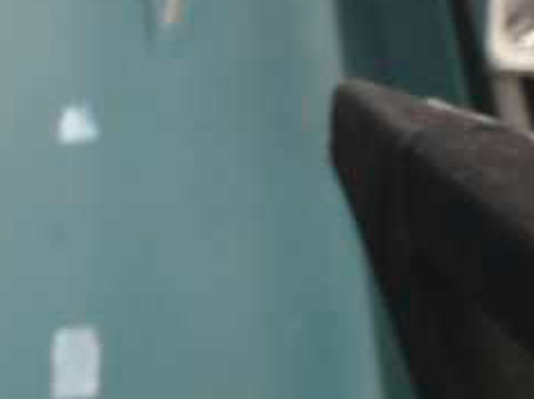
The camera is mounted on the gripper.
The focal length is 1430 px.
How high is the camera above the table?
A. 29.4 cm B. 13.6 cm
A
